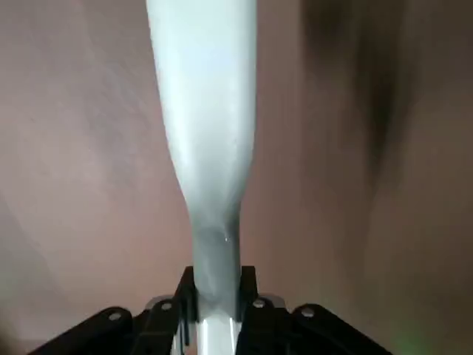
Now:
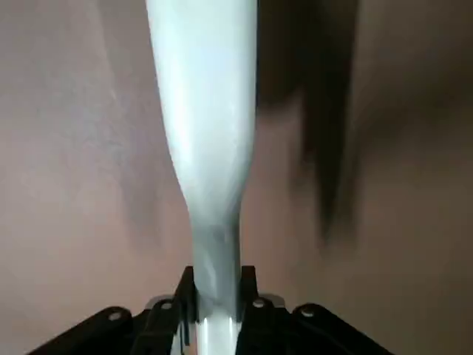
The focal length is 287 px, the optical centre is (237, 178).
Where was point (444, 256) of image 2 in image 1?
[392, 243]
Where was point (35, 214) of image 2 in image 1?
[95, 225]
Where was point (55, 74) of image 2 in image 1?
[109, 133]
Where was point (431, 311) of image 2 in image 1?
[389, 284]
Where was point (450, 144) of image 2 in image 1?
[383, 167]
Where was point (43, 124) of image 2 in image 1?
[101, 165]
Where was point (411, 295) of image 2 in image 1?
[372, 273]
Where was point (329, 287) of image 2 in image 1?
[311, 269]
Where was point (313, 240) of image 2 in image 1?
[295, 236]
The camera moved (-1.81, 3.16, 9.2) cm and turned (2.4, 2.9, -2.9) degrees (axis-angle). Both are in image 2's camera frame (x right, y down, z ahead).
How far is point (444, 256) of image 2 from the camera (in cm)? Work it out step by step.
In image 1: (392, 243)
Lens distortion: small
With the camera's turn undone = (392, 243) rotated by (-2.4, -2.9, 2.9) degrees = (372, 261)
Shift in x = 372 - 444 = -72 px
Pixels from centre = 372 - 237 = 135 px
Depth = (focal length * move right - pixels from centre * move ahead) / shift = (287 * (-1.81) - 135 * 9.2) / (-72) = (-519.47 - 1242) / (-72) = -1761.47 / (-72) = 24.5 cm
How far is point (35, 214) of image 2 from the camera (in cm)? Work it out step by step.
In image 1: (95, 225)
Lens distortion: small
With the camera's turn undone = (95, 225) rotated by (-2.4, -2.9, 2.9) degrees = (73, 231)
Shift in x = 73 - 35 = 38 px
Pixels from centre = 73 - 237 = -164 px
Depth = (focal length * move right - pixels from centre * move ahead) / shift = (287 * (-1.81) - (-164) * 9.2) / 38 = (-519.47 - (-1508.8)) / 38 = 989.33 / 38 = 26.0 cm
